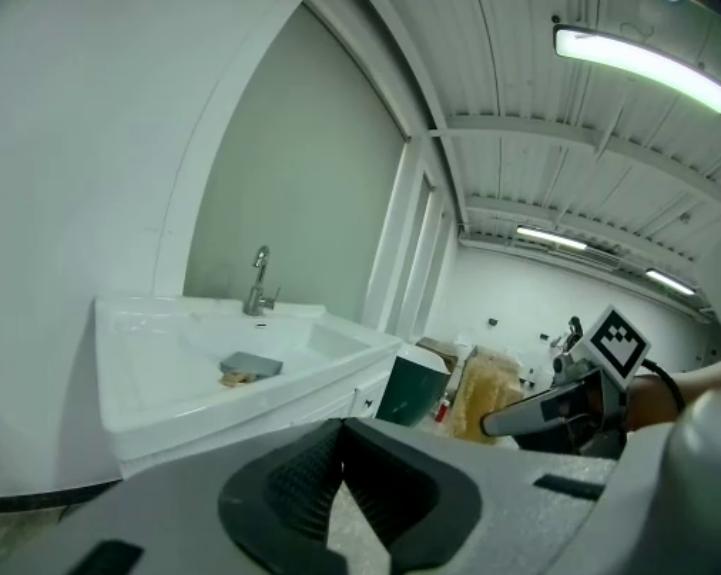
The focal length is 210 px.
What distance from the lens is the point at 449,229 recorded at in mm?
3836

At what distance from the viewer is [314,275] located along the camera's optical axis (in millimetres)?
1397

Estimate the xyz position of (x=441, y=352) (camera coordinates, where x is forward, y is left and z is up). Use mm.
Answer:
(2351, -936, -726)

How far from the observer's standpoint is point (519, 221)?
364.3 centimetres

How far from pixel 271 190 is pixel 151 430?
1.084 m

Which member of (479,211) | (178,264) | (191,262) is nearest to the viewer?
(178,264)

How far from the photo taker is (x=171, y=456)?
172 millimetres

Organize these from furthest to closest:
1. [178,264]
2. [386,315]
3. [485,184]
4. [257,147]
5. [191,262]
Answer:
[485,184], [386,315], [257,147], [191,262], [178,264]

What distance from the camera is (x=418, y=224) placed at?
2.997 m

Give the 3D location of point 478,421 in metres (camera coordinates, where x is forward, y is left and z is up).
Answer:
(0.184, -0.124, -0.134)

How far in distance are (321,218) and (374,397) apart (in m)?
1.092

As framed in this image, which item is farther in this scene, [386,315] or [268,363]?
[386,315]

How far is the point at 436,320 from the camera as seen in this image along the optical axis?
4.769 metres

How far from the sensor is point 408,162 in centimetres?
216.6

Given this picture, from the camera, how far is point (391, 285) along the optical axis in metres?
2.131

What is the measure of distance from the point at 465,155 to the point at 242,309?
10.675ft

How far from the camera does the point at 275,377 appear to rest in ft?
1.132

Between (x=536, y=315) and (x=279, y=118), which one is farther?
(x=536, y=315)

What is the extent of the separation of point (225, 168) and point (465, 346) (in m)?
5.141

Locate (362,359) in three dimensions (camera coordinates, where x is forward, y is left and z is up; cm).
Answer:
(63.3, -0.9, -21.9)

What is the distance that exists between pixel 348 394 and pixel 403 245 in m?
1.799

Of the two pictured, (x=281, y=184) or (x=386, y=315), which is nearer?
(x=281, y=184)

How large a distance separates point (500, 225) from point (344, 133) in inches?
169.22
